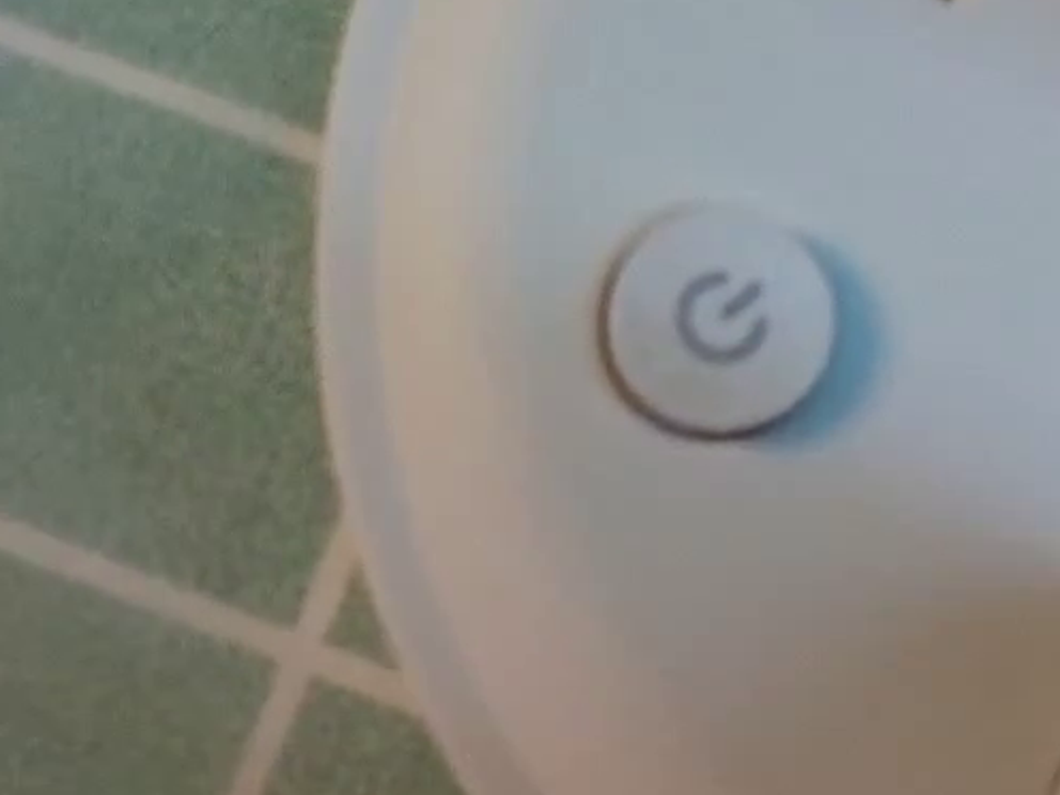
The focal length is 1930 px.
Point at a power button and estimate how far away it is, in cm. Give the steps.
Pixel: (719, 321)
Edge pixels: (610, 278), (825, 368)
Size in the image = sqrt((825 - 610)**2 + (368 - 278)**2) = 233 px
Physical size ~ 1.5 cm
Distance = focal length * physical size / size in the image = 1930 * 1.5 / 233 = 12.4 cm
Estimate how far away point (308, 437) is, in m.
0.157
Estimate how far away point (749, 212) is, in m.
0.125
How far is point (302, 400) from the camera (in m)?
0.157
